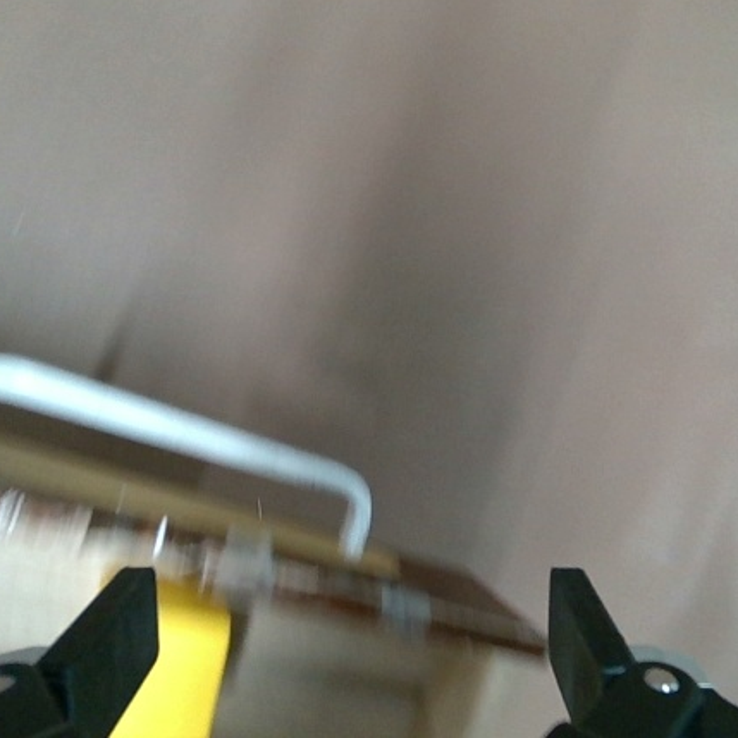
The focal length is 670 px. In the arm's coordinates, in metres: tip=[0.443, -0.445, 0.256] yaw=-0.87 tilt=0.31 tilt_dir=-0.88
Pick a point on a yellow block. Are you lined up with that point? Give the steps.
Yellow block: at (183, 668)
Spot straight below the gripper: (250, 398)
Offset right in the picture ≈ -0.045 m
Offset up in the picture ≈ -0.085 m
Picture right, in the arm's axes = (cos(yaw), sin(yaw)) = (cos(-0.87), sin(-0.87)) = (0.645, -0.764)
Picture up, in the arm's axes = (-sin(yaw), cos(yaw)) = (0.764, 0.645)
Move = offset right × picture right + offset up × picture up = -0.045 × (0.645, -0.764) + (-0.085) × (0.764, 0.645) = (-0.094, -0.020) m
Goal = tip + move = (0.443, -0.445) + (-0.094, -0.020) = (0.349, -0.465) m
Length of the move = √((-0.094)² + (-0.020)²) = 0.096 m
Lined up (within 0.02 m)? 0.096 ≥ 0.02, so no
